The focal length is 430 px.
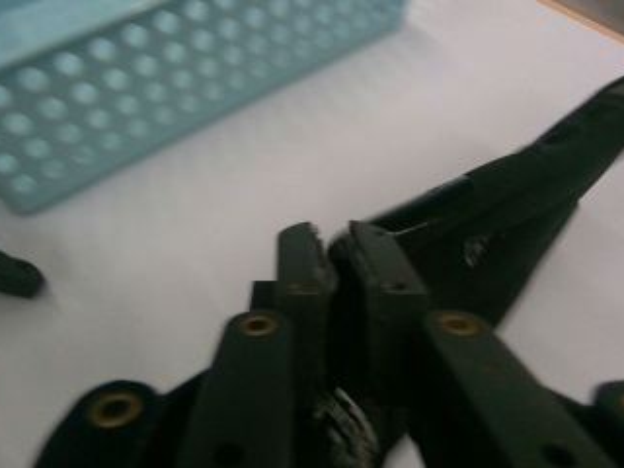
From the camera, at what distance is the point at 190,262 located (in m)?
0.202

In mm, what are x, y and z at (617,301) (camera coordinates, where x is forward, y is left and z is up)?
(198, -139, -31)

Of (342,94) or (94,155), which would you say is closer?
(94,155)

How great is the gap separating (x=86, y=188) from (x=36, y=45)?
81 mm

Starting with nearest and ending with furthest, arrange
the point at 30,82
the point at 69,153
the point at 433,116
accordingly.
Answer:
the point at 30,82
the point at 69,153
the point at 433,116

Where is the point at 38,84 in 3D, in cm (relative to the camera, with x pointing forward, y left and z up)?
(16.8, 11.3, 6.2)

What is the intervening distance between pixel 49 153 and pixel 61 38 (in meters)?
0.056

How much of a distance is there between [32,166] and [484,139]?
23.6 centimetres

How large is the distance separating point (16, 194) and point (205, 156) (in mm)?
94

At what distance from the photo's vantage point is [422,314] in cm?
7.6

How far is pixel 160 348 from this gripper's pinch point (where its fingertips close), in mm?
107

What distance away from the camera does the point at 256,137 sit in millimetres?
241

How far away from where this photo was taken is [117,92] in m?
0.194

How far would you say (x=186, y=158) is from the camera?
0.233m

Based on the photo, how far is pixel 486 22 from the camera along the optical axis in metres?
0.298

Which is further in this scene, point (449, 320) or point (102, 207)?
point (102, 207)

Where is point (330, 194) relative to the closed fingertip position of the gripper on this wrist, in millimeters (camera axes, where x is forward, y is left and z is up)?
(110, -6, 27)

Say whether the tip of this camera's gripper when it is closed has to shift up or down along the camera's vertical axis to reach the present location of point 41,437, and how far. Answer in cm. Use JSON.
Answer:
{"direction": "down", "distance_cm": 7.5}

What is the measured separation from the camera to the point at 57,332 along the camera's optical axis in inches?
7.21

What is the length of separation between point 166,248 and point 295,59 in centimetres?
13.4

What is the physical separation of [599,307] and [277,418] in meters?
0.196

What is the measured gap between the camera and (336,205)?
0.219m

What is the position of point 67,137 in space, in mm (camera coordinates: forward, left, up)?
(193, 115, 45)

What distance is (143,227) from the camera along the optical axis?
211mm

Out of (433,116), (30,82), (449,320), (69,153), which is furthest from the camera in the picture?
(433,116)

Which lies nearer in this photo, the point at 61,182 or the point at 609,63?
the point at 61,182

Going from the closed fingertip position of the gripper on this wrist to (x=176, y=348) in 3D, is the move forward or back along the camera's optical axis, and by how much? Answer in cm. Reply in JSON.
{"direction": "forward", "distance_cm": 6.9}
